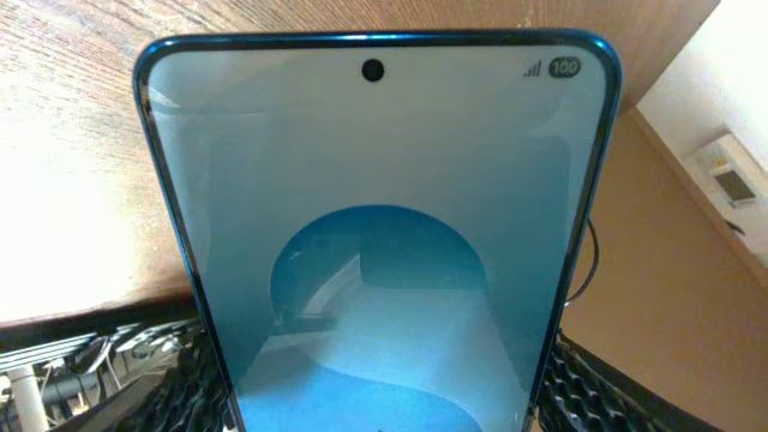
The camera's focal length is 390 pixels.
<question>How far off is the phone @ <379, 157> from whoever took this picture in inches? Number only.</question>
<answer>2.6</answer>
